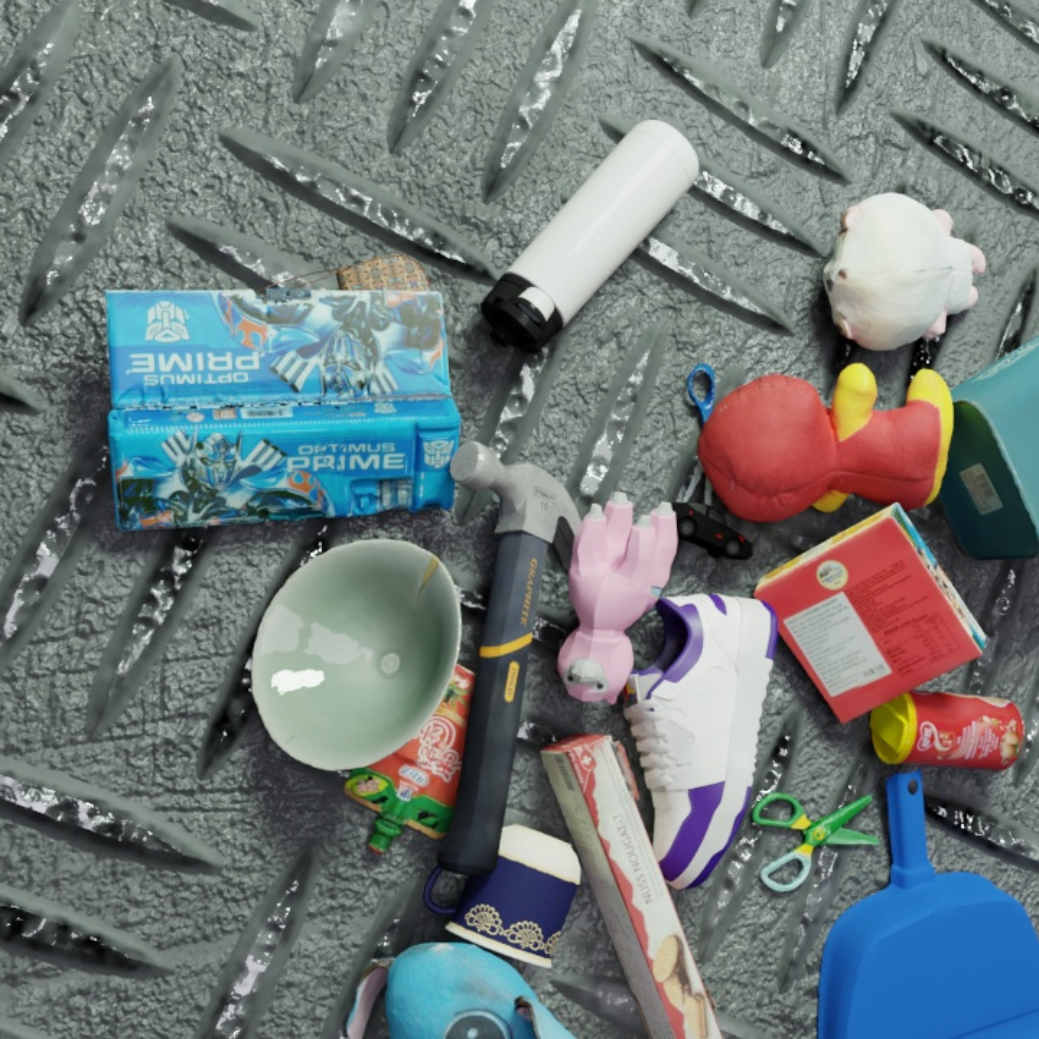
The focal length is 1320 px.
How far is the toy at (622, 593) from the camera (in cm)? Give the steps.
Edges: (625, 495), (574, 698)
Physical size across the line of sight ≈ 16.6 cm
Size in pixels = sqrt((625 - 574)^2 + (698 - 495)^2) = 209 px
Depth = focal length * physical size / size in pixels = 1320 * 16.6 / 209 = 104.8 cm
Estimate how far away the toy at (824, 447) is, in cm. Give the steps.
Edges: (696, 452), (953, 428)
Physical size across the line of sight ≈ 21.7 cm
Size in pixels = sqrt((953 - 696)^2 + (452 - 428)^2) = 258 px
Depth = focal length * physical size / size in pixels = 1320 * 21.7 / 258 = 111.0 cm
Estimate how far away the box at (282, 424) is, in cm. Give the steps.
Edges: (106, 419), (459, 417)
Physical size across the line of sight ≈ 25.8 cm
Size in pixels = sqrt((459 - 106)^2 + (419 - 417)^2) = 353 px
Depth = focal length * physical size / size in pixels = 1320 * 25.8 / 353 = 96.5 cm
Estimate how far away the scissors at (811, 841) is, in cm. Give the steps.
Edges: (753, 804), (870, 803)
Physical size across the line of sight ≈ 10.2 cm
Size in pixels = sqrt((870 - 753)^2 + (804 - 803)^2) = 117 px
Depth = focal length * physical size / size in pixels = 1320 * 10.2 / 117 = 115.1 cm
